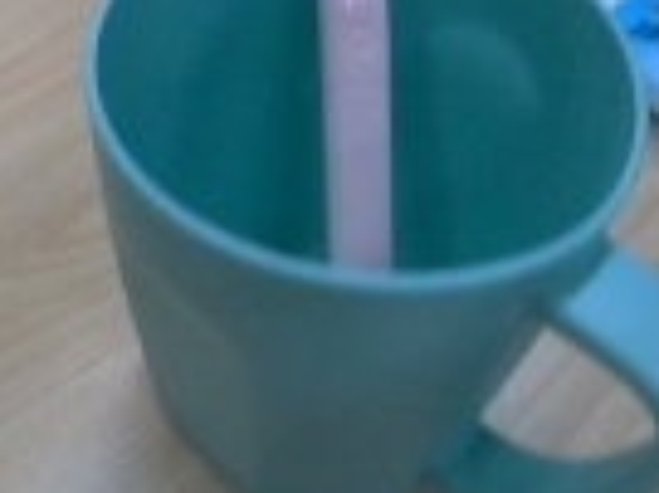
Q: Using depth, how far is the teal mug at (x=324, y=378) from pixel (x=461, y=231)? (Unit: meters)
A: I'd say 0.077 meters.
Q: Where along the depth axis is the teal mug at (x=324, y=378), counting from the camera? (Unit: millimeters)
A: It's 166 millimeters away.
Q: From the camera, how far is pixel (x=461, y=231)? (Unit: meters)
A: Somewhere near 0.233 meters.
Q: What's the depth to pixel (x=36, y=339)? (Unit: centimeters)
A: Roughly 24.5 centimeters.
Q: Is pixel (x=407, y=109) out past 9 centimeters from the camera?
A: Yes
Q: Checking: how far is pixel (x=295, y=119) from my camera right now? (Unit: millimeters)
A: Close to 229 millimeters.
